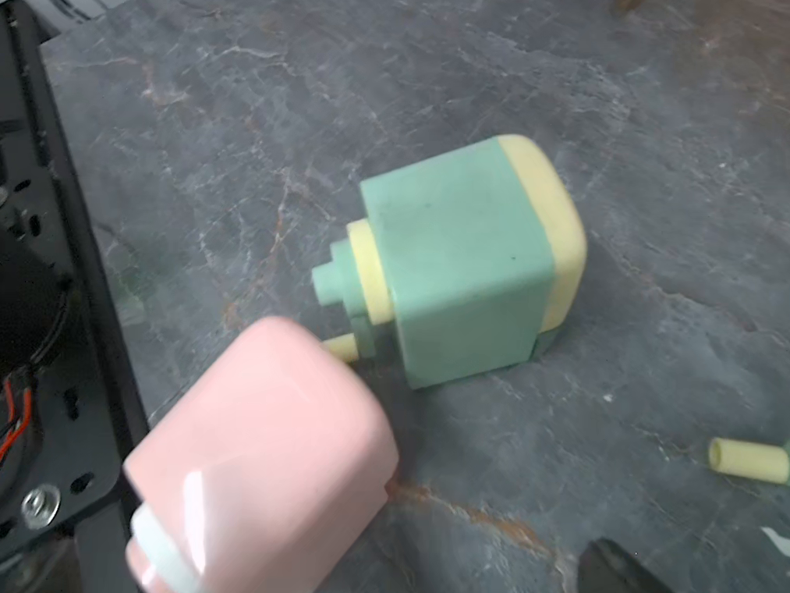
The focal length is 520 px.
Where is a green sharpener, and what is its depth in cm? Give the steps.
Position in the image: (463, 257)
Endpoints: (341, 305), (583, 224)
Size in the image = √((583 − 341)² + (305 − 224)²) = 255 px
True size ≈ 7.9 cm
Depth = focal length × true size ÷ size in the image = 520 × 7.9 ÷ 255 = 16.1 cm
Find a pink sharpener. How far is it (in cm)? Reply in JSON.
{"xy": [264, 468], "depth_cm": 14.0}
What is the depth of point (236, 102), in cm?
33.3
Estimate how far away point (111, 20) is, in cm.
40.6
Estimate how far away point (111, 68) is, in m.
0.38
